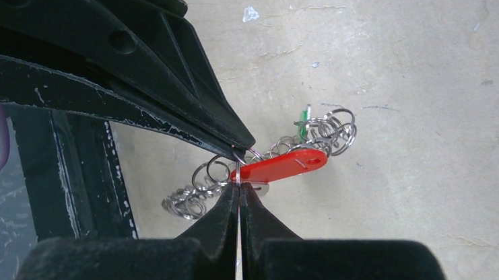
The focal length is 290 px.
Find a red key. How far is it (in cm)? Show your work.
Location: (303, 160)
Opposite edges: (241, 177), (325, 155)
Span in pixels = √((325 - 241)² + (177 - 155)²) = 87 px
Real span ≈ 5.0 cm
Depth = focal length × real span / span in pixels = 290 × 5.0 / 87 = 16.7 cm
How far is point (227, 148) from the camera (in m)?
0.15
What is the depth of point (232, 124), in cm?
14.7
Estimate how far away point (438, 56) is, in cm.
27.2
